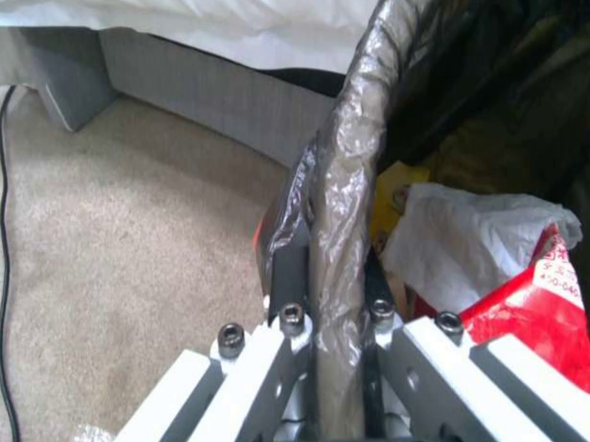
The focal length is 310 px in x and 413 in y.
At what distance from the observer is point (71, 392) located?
408mm

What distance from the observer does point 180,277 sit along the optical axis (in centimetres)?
51.6

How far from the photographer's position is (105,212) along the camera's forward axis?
0.57 m

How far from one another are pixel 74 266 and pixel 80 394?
17.4cm

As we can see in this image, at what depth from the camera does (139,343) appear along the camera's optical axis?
45.3cm

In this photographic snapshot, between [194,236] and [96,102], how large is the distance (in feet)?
1.22

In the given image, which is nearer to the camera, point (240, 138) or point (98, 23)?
point (98, 23)

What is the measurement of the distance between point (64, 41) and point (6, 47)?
4.51 inches

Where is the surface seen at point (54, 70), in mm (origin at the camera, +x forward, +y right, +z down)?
(602, -472, -221)

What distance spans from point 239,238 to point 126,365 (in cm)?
23.1

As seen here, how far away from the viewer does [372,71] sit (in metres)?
0.12

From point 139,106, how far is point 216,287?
0.43 metres

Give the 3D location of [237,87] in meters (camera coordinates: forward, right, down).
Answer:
(0.619, -0.114, -0.198)

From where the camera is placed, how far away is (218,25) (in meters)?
0.41

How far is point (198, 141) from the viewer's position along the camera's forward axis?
0.69 meters

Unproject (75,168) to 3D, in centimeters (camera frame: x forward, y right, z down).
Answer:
(61.6, -44.1, -7.9)

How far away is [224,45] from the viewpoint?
0.43 m

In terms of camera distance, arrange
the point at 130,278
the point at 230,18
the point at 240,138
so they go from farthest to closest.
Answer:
the point at 240,138
the point at 130,278
the point at 230,18

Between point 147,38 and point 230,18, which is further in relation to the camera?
point 147,38

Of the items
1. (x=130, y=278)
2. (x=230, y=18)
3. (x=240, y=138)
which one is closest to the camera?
(x=230, y=18)

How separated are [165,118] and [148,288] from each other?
34.4 cm

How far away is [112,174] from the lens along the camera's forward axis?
619 mm

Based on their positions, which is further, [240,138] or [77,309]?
[240,138]
